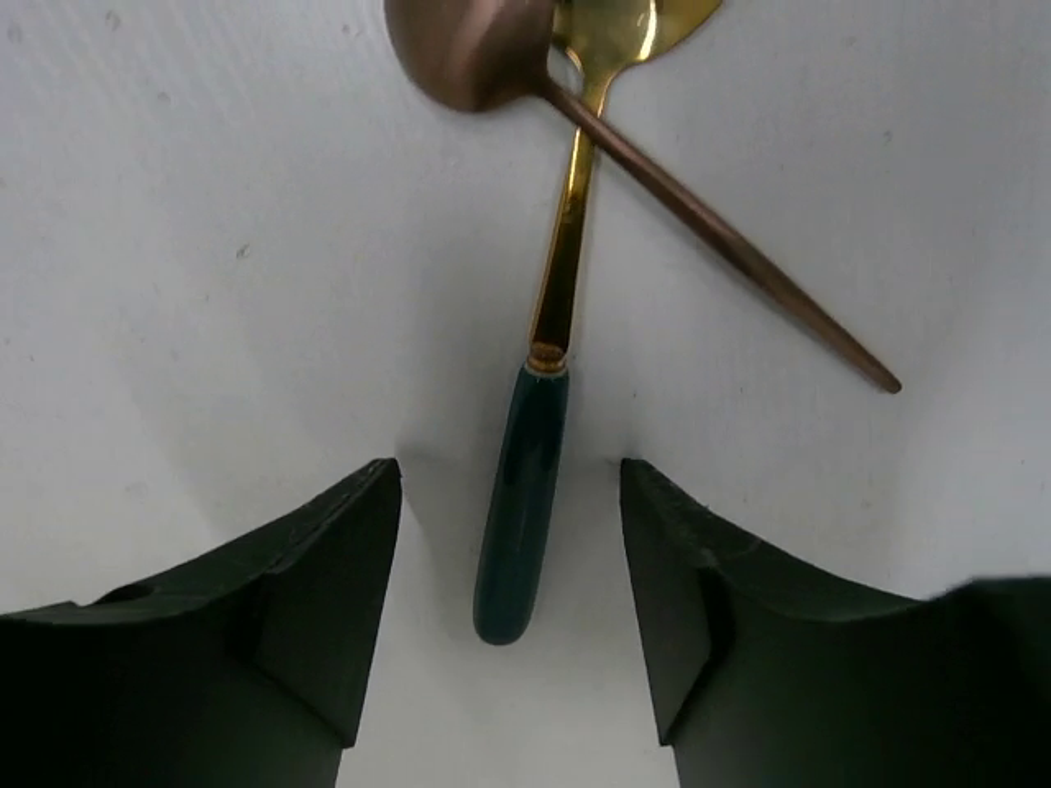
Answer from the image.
If the gripper ignored the item closer to the image's bottom edge, which of the green handle or the small copper spoon at (472,53) would it pick?
Answer: The small copper spoon
Suppose a haze effect is added that grows stronger toward the top of the picture; which of the green handle or the green-handled gold spoon at (608,36) looks hazier?
Answer: The green-handled gold spoon
